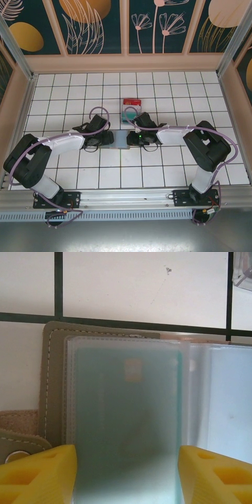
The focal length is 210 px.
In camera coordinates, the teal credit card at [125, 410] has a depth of 10 centimetres.
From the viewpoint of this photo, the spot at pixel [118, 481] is 10 centimetres away.
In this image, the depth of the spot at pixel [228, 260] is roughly 13 centimetres.
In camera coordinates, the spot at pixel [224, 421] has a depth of 12 centimetres.
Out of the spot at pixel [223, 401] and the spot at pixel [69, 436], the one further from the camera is the spot at pixel [223, 401].
